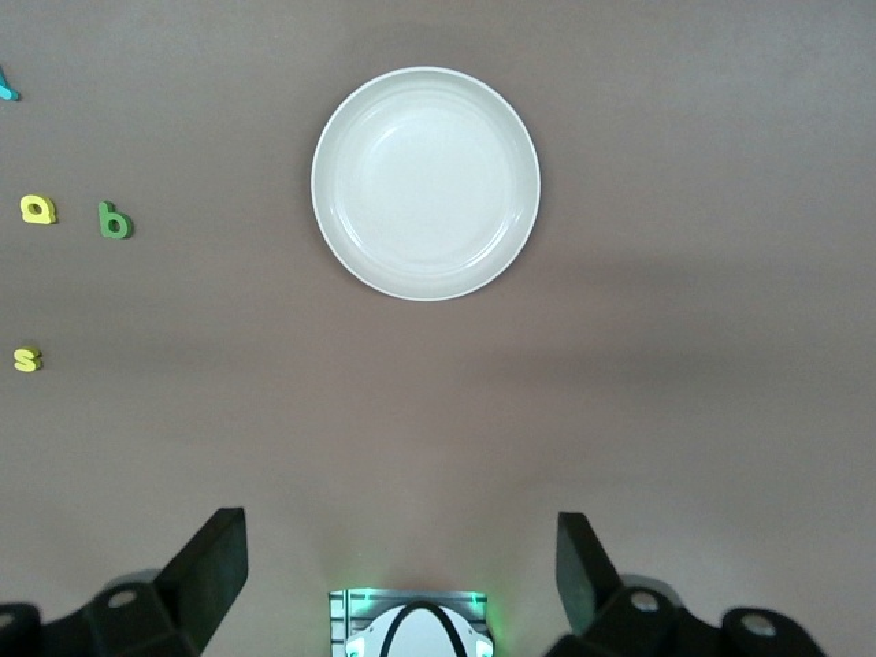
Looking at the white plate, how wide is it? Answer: 19.7 cm
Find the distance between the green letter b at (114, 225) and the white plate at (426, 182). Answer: 29.2 cm
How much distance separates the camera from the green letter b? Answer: 48.6 cm
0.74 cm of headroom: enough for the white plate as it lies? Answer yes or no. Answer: No
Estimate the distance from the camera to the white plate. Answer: 47.2 cm
